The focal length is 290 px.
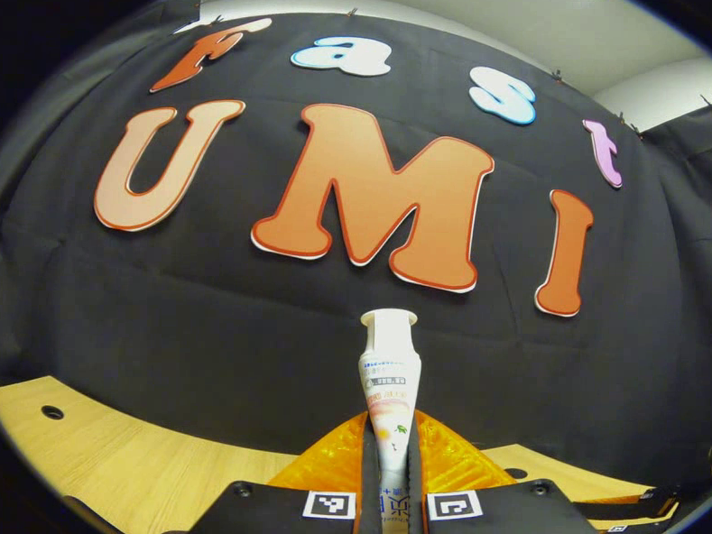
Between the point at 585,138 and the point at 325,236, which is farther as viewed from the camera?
the point at 585,138

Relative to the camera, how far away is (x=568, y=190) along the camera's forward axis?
1.935 feet

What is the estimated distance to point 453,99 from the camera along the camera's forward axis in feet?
1.833

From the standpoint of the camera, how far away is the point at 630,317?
618 mm

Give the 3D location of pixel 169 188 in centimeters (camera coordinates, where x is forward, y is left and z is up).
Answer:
(42.4, 34.0, 16.6)

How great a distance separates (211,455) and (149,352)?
241mm

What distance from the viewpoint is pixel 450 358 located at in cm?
50.3

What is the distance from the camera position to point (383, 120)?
1.703 feet

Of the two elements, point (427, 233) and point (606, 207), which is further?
point (606, 207)

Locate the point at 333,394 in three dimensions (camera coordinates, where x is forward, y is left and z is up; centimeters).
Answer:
(45.4, 4.5, -24.9)

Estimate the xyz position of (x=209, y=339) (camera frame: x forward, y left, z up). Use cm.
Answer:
(41.9, 24.5, -12.8)

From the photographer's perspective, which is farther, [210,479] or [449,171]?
[449,171]

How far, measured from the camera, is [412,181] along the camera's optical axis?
507 mm

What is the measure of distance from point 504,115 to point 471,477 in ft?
2.630

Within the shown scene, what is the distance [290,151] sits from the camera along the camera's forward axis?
47.8 cm

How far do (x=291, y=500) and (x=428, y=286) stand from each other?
0.477m

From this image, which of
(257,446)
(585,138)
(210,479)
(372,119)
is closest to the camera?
(210,479)

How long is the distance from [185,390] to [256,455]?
0.202m

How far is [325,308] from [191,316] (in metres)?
0.229

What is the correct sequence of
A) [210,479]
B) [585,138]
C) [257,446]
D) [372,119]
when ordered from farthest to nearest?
[585,138] > [372,119] > [257,446] > [210,479]

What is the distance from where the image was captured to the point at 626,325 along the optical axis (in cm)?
61.4

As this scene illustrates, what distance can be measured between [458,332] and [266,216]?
0.421 metres

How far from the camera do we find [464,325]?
0.514m
